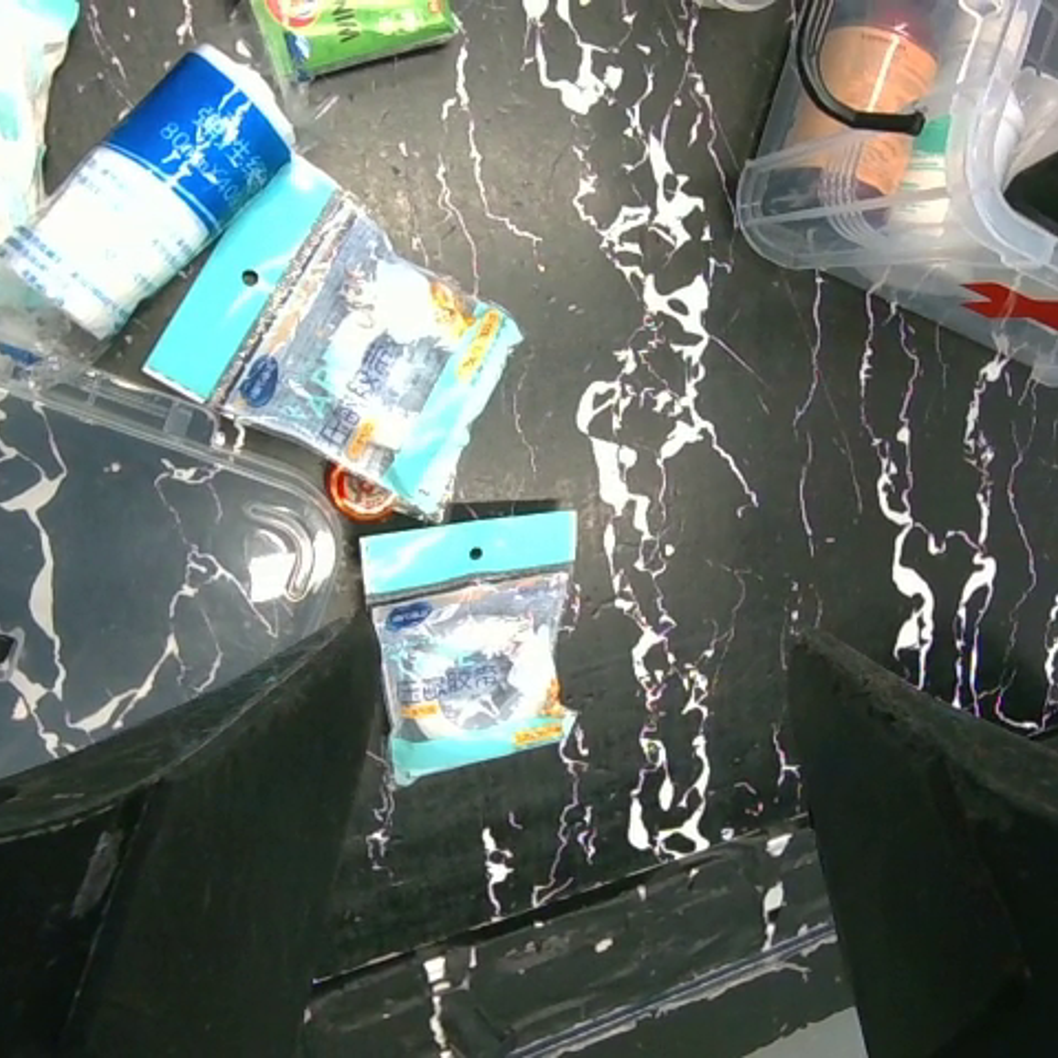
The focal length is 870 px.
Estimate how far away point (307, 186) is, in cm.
26.0
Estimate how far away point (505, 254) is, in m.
0.297
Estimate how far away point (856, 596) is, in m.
0.392
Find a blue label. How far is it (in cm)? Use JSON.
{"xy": [195, 131], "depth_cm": 22.4}
